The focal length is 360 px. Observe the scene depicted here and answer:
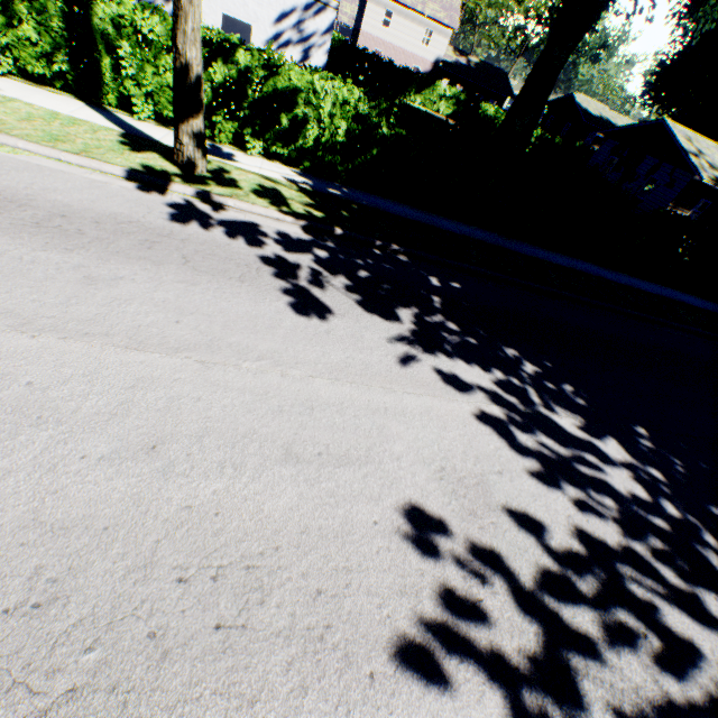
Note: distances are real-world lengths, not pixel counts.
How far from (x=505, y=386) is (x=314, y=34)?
37.6ft

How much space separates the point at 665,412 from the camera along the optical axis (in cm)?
690

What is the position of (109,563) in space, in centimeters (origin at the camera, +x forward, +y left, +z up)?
(262, 182, -149)

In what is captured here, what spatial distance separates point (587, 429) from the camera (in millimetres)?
5676

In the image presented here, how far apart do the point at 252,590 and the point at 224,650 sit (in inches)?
15.1

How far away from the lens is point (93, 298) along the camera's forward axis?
4355 millimetres

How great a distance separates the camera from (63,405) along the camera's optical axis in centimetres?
332

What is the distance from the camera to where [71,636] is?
2297 millimetres

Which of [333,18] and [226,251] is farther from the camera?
[333,18]

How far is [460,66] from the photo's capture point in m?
44.5

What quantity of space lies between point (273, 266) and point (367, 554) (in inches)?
186

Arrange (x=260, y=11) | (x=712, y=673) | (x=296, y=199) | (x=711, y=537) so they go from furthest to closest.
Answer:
(x=260, y=11), (x=296, y=199), (x=711, y=537), (x=712, y=673)

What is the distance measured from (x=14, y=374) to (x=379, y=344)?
419cm

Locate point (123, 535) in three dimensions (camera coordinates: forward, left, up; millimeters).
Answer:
(2764, 1809, -1360)

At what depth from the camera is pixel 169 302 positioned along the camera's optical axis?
4.73 m

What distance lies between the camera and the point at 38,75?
9000mm

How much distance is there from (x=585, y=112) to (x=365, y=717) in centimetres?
6688

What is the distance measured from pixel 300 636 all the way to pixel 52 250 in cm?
541

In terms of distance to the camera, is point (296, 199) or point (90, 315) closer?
point (90, 315)

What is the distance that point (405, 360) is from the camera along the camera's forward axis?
5457mm

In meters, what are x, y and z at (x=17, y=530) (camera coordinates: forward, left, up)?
(2.58, 2.46, -1.23)

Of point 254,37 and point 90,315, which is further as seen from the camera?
point 254,37

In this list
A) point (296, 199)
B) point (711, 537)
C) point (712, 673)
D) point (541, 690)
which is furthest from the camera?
point (296, 199)
